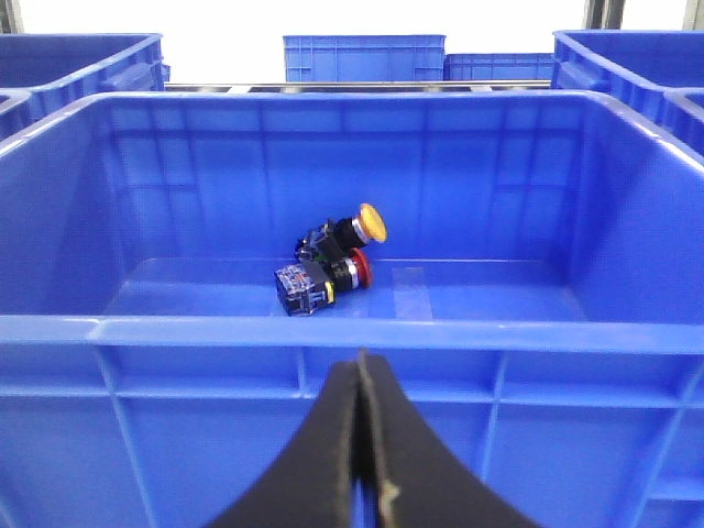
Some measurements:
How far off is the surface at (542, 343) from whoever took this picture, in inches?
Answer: Approximately 6.9 in.
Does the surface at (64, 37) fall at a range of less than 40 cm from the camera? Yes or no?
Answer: No.
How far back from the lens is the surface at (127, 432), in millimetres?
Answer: Approximately 206 mm.
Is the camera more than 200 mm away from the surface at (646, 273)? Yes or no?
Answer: Yes.
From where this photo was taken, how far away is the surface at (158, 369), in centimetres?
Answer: Approximately 19.5 cm.
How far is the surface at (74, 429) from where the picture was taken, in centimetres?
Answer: Approximately 20.9 cm.
